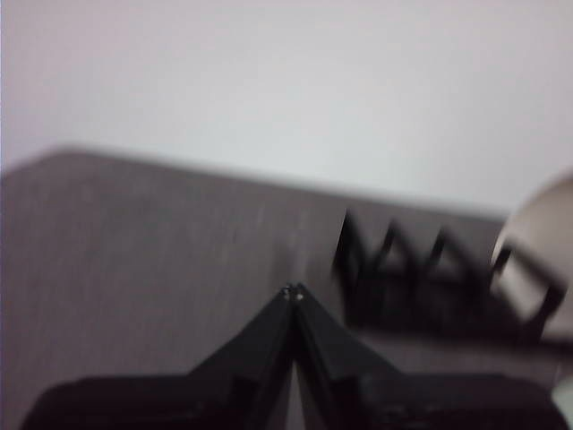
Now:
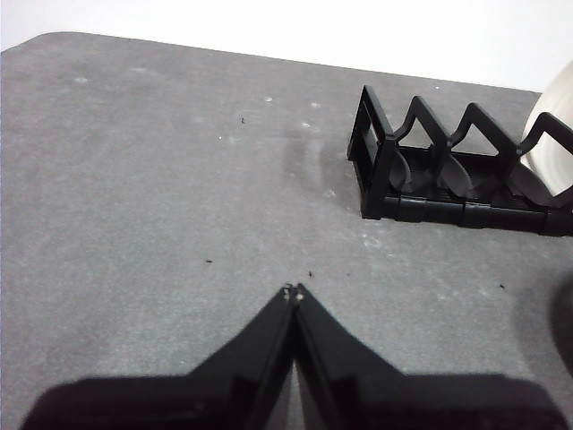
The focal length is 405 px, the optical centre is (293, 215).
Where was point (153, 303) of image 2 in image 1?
hidden
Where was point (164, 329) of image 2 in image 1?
out of view
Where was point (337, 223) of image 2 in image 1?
hidden
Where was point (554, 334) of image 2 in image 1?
out of view
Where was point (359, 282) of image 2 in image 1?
hidden
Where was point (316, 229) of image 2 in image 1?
hidden
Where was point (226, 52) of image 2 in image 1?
[223, 173]
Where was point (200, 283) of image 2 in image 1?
hidden
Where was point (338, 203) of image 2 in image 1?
hidden
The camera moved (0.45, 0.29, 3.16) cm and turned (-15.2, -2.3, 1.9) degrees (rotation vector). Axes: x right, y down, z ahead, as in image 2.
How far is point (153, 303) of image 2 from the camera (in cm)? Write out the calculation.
Same point in image 1: hidden, so can't triangulate
Depth ≈ 25.0 cm
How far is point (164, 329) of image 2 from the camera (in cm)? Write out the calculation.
Same point in image 1: out of view, so can't triangulate
Depth ≈ 23.7 cm
